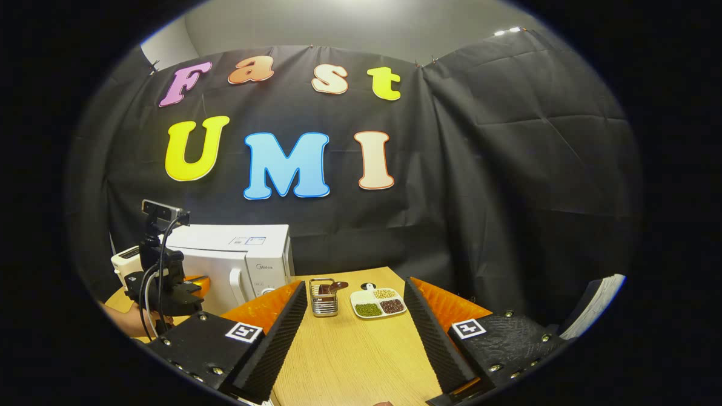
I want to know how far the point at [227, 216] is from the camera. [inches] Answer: 24.5 in.
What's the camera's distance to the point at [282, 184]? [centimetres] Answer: Maybe 70.4 cm.
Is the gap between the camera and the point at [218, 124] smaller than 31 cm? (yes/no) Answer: No.
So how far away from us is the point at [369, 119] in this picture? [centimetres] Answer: About 84.2 cm from the camera.
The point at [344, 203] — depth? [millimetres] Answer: Close to 792 mm.
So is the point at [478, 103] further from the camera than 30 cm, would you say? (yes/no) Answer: Yes.
